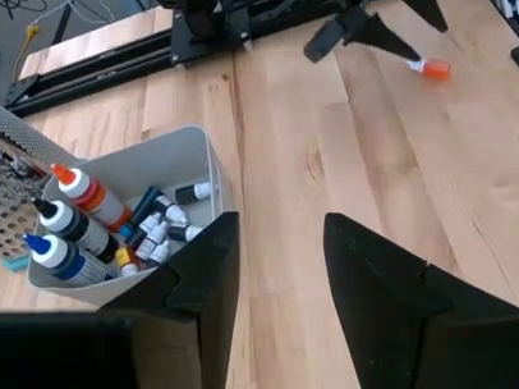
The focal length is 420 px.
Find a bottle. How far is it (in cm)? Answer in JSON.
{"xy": [96, 201], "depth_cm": 43.6}
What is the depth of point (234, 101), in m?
0.549
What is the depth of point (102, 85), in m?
0.661
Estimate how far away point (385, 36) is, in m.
0.415
